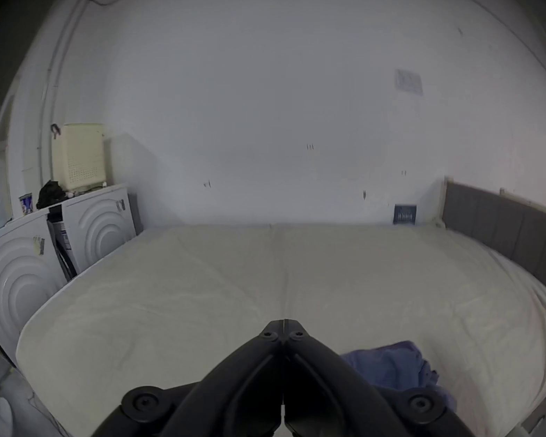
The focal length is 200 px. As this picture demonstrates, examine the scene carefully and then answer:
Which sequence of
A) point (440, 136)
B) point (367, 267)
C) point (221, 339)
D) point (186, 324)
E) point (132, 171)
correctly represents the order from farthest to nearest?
point (132, 171) → point (440, 136) → point (367, 267) → point (186, 324) → point (221, 339)

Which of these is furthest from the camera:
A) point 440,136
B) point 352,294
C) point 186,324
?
point 440,136

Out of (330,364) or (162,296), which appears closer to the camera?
(330,364)

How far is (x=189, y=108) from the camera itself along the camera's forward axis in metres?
1.098

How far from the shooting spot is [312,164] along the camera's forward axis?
1125mm

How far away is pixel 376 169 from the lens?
1.087m

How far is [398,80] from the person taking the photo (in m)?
0.908

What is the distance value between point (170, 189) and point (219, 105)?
646 mm

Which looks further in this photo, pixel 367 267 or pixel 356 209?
pixel 356 209

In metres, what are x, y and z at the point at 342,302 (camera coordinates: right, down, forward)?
(0.184, 0.221, 0.473)

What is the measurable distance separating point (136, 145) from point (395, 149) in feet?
5.804

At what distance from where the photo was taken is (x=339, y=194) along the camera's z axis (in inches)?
45.42

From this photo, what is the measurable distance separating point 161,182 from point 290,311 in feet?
4.103

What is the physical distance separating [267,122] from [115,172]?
125.5 centimetres

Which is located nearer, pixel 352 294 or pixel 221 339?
pixel 221 339

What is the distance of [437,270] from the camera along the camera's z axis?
21.49 inches

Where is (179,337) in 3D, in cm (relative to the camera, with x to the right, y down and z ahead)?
(-21.7, 26.7, 36.8)

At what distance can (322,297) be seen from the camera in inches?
19.68

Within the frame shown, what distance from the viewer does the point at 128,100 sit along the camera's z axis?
1.098 metres

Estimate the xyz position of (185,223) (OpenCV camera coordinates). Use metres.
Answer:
(-0.609, 0.029, 1.307)

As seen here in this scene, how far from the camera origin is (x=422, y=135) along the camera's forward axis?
98.3cm

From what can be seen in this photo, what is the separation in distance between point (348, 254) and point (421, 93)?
1209 millimetres
